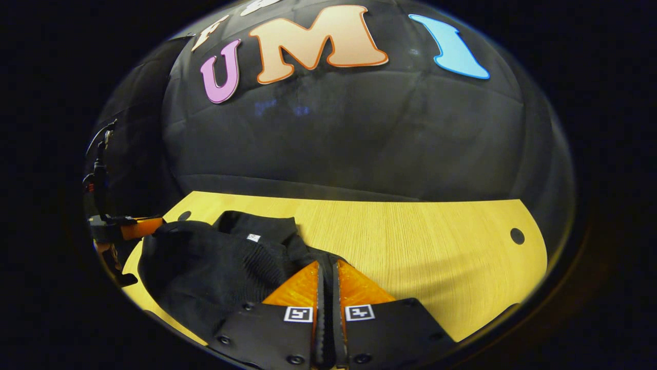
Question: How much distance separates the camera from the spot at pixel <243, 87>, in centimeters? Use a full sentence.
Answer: The z-distance from the camera to the spot at pixel <243, 87> is 37.5 centimeters.

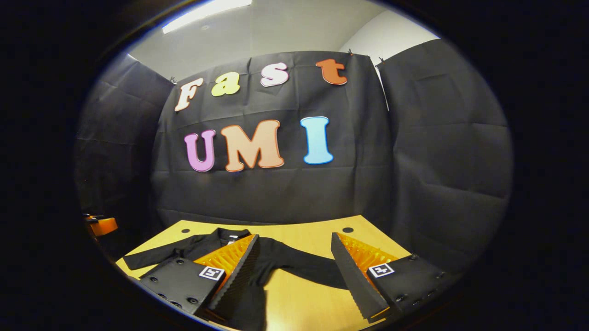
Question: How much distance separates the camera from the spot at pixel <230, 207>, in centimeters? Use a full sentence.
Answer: The z-distance from the camera to the spot at pixel <230, 207> is 89.6 centimeters.

